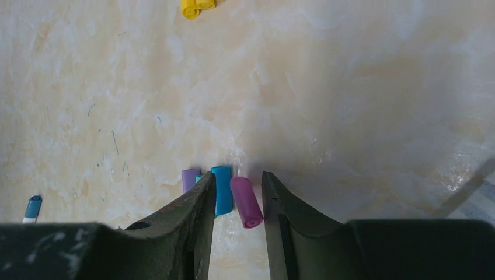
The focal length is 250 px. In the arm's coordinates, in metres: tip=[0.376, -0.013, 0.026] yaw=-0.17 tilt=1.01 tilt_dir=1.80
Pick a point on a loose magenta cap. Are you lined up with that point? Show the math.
Loose magenta cap: pixel (246, 201)
Spot straight below the gripper: (242, 176)
Gap right in the picture ≈ 0.012 m
Gap up in the picture ≈ -0.011 m
Picture right, in the arm's axes = (cos(yaw), sin(yaw)) = (cos(-0.17), sin(-0.17)) = (0.986, -0.169)
Picture up, in the arm's axes = (-sin(yaw), cos(yaw)) = (0.169, 0.986)
Move = gap right × picture right + gap up × picture up = 0.012 × (0.986, -0.169) + (-0.011) × (0.169, 0.986) = (0.010, -0.013) m
New position = tip + move = (0.376, -0.013) + (0.010, -0.013) = (0.386, -0.026) m
Distance to move = √(0.010² + (-0.013)²) = 0.016 m
Lined up (within 0.02 m)? 0.016 < 0.02, so yes
